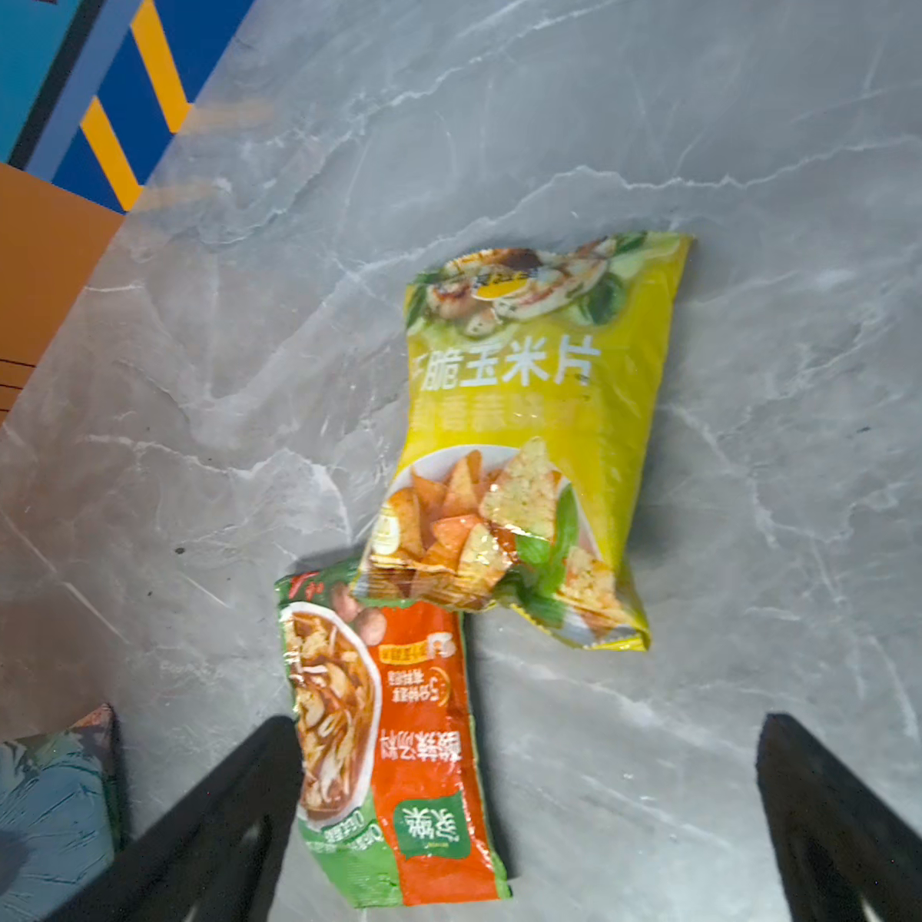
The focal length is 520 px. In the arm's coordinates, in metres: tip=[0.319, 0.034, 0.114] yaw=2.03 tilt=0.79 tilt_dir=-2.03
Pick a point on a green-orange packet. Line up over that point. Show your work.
Green-orange packet: pixel (396, 734)
Going straight down, the gripper lands at: (676, 635)
Offset right in the image: about -0.118 m
Offset up in the image: about -0.047 m
Image right, in the arm's axes = (cos(yaw), sin(yaw)) = (cos(2.03), sin(2.03)) = (-0.443, 0.896)
Image up, in the arm's axes = (-sin(yaw), cos(yaw)) = (-0.896, -0.443)
Move = offset right * image right + offset up * image up = -0.118 * (-0.443, 0.896) + (-0.047) * (-0.896, -0.443) = (0.094, -0.085) m
Target = tip + move = (0.319, 0.034) + (0.094, -0.085) = (0.413, -0.051) m
Length of the move = sqrt(0.094^2 + (-0.085)^2) = 0.127 m
Lined up before moving (within 0.02 m)? 0.127 >= 0.02, so no
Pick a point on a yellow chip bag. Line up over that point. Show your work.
Yellow chip bag: pixel (525, 439)
Going straight down, the gripper lands at: (676, 635)
Offset right in the image: about -0.040 m
Offset up in the image: about 0.064 m
Image right, in the arm's axes = (cos(yaw), sin(yaw)) = (cos(2.03), sin(2.03)) = (-0.443, 0.896)
Image up, in the arm's axes = (-sin(yaw), cos(yaw)) = (-0.896, -0.443)
Move = offset right * image right + offset up * image up = -0.040 * (-0.443, 0.896) + 0.064 * (-0.896, -0.443) = (-0.040, -0.064) m
Target = tip + move = (0.319, 0.034) + (-0.040, -0.064) = (0.279, -0.030) m
Length of the move = sqrt((-0.040)^2 + (-0.064)^2) = 0.075 m
Lined up before moving (within 0.02 m)? 0.075 >= 0.02, so no
